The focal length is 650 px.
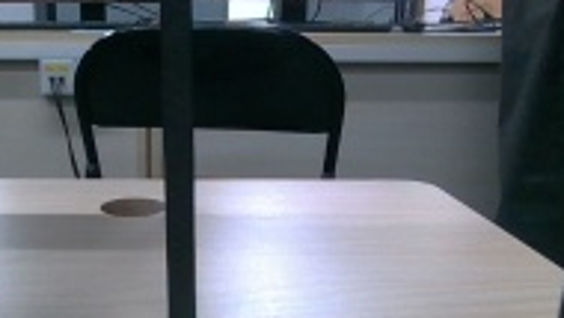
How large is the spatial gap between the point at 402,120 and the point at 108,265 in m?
1.313

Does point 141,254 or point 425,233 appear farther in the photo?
point 425,233

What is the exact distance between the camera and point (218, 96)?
1017 mm

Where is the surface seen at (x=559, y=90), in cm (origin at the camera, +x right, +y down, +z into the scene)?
(50.8, -12.2, 131.5)

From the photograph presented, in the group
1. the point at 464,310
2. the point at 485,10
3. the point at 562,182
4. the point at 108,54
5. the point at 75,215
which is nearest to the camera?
the point at 464,310

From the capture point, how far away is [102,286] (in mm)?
314

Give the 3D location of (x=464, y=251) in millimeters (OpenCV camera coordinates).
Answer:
(108, 57, 407)

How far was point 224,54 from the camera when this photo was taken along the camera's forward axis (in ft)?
3.223

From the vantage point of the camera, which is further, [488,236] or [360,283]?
[488,236]

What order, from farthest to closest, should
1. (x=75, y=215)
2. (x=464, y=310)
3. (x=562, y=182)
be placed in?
(x=562, y=182), (x=75, y=215), (x=464, y=310)

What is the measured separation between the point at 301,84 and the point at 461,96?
2.299ft

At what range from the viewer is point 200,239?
39.7cm

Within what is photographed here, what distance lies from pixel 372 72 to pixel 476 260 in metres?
1.206

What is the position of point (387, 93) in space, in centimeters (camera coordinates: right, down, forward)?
(23.6, -14.7, 157.9)

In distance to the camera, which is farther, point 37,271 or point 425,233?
point 425,233

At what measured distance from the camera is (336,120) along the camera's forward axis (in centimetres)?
105.1

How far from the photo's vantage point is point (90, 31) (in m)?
1.490

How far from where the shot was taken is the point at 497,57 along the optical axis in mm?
1594

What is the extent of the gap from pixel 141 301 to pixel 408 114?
1352 mm

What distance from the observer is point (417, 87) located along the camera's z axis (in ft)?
5.197

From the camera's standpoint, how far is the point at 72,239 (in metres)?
0.382

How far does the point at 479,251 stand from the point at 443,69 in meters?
1.227

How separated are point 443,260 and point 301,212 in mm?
115
